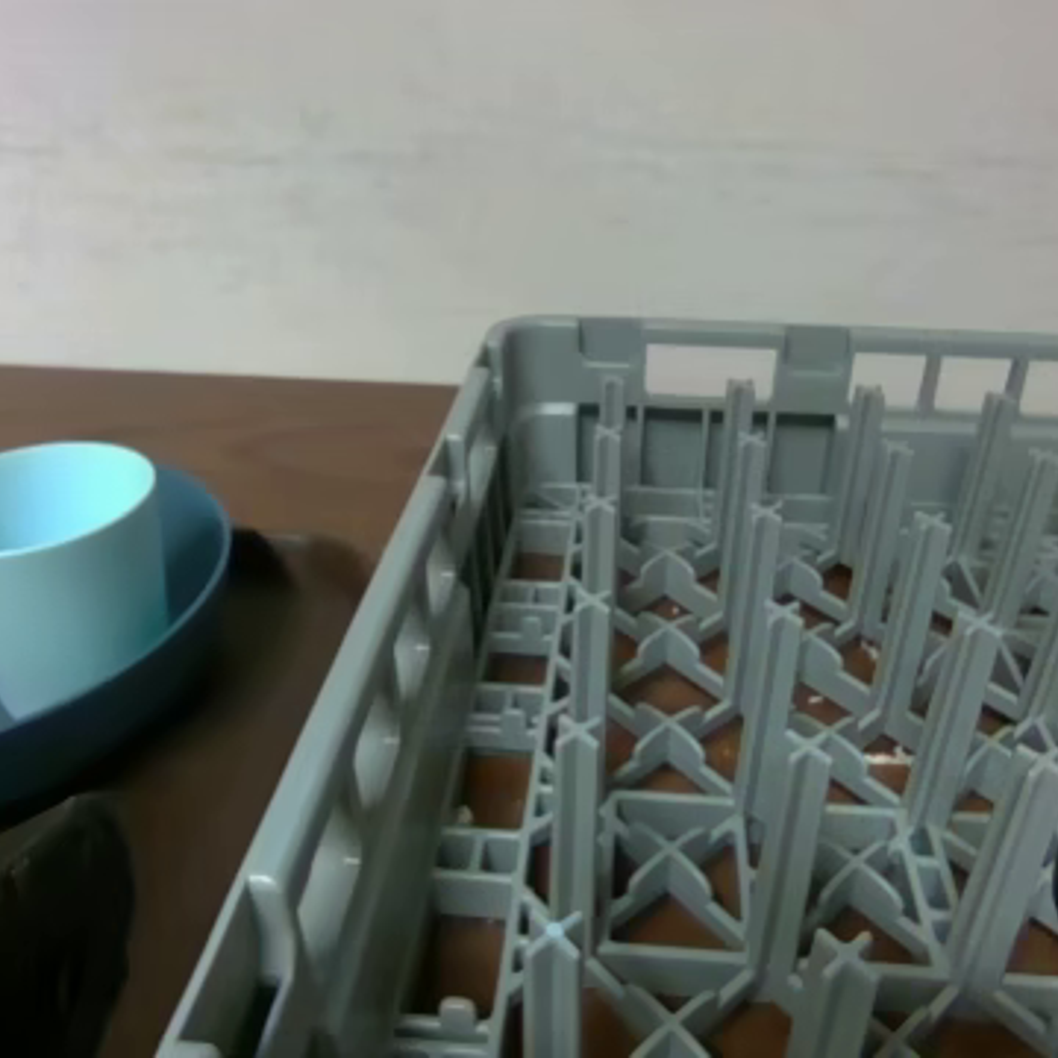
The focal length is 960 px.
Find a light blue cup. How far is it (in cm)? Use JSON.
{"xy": [48, 562], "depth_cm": 28.4}
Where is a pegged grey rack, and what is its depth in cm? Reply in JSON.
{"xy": [1056, 645], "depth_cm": 33.4}
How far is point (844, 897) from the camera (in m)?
0.267
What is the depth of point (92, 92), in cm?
55.1
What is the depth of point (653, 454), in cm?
45.4
